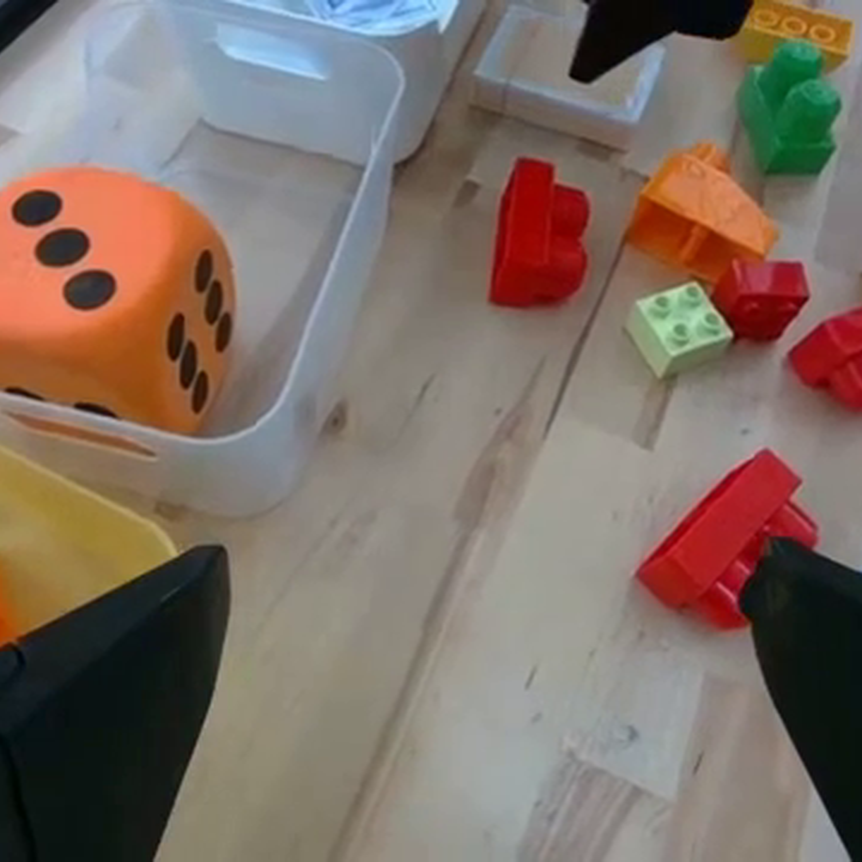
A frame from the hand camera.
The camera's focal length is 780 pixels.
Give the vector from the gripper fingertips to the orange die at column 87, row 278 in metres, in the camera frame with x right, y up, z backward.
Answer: (-0.118, 0.072, -0.145)
